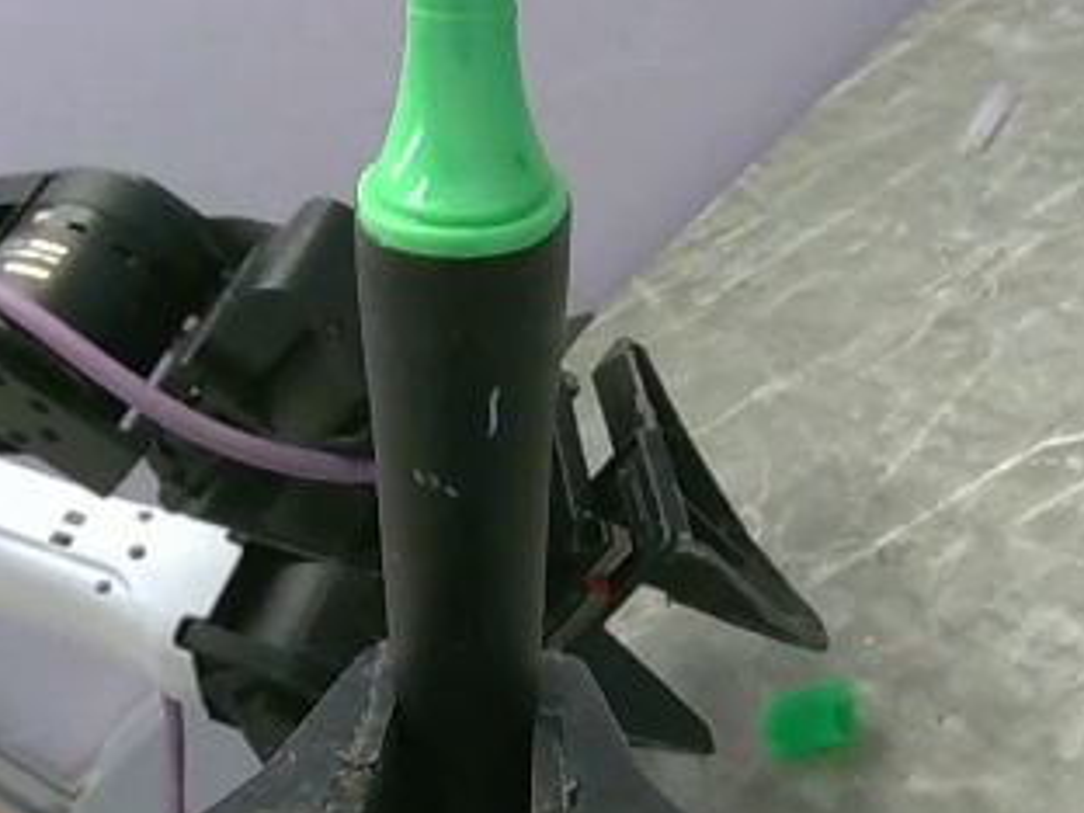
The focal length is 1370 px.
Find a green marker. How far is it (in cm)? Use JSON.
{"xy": [467, 203], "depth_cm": 9.6}
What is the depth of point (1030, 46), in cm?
69.5
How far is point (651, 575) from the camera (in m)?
0.413
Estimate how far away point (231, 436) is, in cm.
36.2
